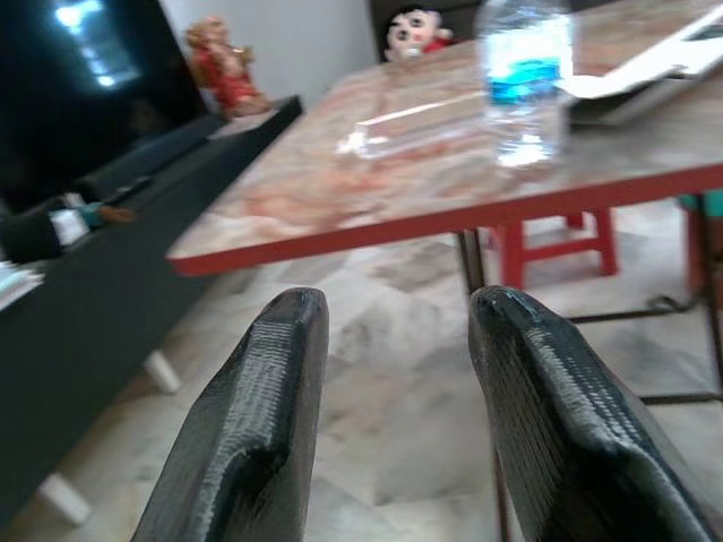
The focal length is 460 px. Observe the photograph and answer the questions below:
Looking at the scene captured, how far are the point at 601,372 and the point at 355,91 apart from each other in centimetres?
106.2

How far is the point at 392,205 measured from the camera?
0.414 meters

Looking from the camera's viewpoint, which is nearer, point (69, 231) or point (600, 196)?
point (600, 196)

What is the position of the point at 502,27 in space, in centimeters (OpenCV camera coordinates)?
(10.1, -17.4, 32.3)

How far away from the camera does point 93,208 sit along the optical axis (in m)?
1.085

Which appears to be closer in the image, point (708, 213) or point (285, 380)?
point (285, 380)

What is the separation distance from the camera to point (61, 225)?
3.285 feet

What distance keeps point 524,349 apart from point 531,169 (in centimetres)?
35.5

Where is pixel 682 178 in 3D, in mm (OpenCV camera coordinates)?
(225, -65, 315)

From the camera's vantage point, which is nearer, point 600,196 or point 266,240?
point 600,196

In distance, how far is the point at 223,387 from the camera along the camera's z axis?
63 mm

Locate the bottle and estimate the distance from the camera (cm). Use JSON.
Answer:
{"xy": [524, 78], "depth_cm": 33.3}

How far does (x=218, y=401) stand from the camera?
6.1 centimetres

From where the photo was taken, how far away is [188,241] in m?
0.478

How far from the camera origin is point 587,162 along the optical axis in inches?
14.40

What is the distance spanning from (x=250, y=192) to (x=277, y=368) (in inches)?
20.89

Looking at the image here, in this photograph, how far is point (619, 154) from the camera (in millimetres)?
361

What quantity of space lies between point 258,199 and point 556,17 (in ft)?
1.147
